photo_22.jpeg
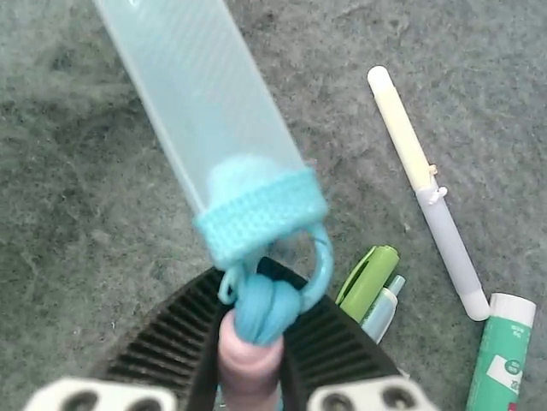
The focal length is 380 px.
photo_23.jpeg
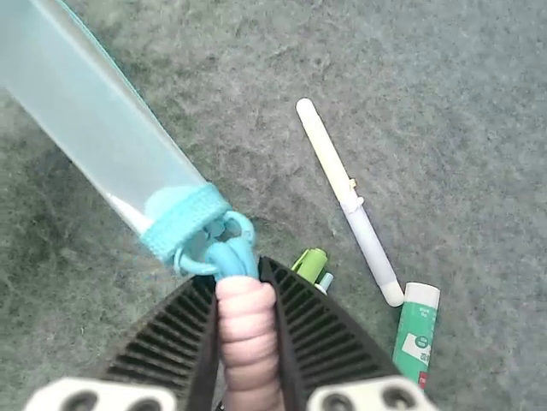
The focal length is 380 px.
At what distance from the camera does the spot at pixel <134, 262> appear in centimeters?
Around 21.7 centimeters.
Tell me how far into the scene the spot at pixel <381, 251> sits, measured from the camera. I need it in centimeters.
Around 23.9 centimeters.
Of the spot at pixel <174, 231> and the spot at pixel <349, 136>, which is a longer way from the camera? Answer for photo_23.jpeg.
The spot at pixel <349, 136>.
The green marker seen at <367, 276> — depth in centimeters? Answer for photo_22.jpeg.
Around 18.7 centimeters.
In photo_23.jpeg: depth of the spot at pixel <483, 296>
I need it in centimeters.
Around 25.3 centimeters.
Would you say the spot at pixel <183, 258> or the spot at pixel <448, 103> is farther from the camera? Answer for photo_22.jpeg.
The spot at pixel <448, 103>.
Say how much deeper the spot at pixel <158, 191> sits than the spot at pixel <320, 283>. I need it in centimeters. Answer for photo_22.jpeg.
Around 8.6 centimeters.
